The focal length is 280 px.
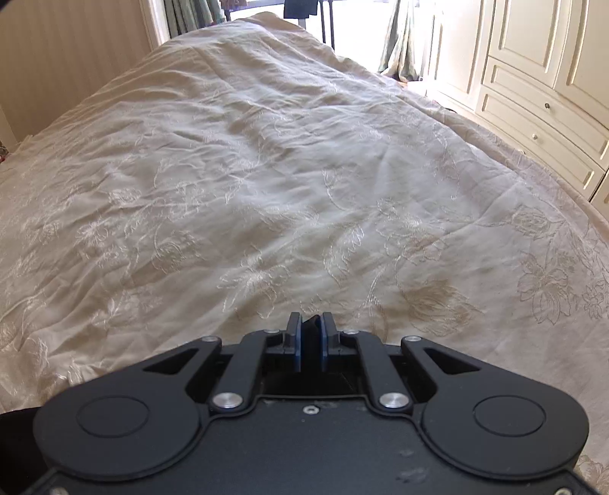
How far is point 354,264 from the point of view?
0.25m

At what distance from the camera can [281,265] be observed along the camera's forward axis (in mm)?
255

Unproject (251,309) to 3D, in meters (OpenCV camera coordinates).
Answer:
(-0.051, 0.048, 0.229)

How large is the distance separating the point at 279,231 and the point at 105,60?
6.781ft

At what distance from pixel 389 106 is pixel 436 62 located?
5.062ft

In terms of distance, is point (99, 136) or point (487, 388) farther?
point (99, 136)

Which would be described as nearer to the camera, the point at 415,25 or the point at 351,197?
the point at 351,197

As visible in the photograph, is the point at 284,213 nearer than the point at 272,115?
Yes

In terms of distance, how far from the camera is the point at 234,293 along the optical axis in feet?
0.79

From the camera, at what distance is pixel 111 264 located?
0.27m

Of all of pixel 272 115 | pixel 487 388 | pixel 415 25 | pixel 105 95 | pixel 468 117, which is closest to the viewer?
pixel 487 388

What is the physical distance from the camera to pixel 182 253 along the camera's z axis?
10.77 inches

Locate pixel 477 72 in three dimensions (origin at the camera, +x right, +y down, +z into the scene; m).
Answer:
(0.945, -1.034, 1.197)

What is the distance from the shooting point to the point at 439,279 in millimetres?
237

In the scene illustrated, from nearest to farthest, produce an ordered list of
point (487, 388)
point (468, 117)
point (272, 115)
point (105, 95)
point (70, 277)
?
point (487, 388) → point (70, 277) → point (272, 115) → point (105, 95) → point (468, 117)

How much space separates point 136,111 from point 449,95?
1.76m

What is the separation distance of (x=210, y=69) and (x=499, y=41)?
144.0cm

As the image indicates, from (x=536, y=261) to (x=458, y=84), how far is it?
66.92 inches

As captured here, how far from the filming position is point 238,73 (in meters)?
0.65

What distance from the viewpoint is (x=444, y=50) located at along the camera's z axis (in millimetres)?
1321

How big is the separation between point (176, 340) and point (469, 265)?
277 millimetres

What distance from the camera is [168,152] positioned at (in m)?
0.42

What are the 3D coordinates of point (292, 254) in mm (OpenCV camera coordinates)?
(-19, 3, 261)
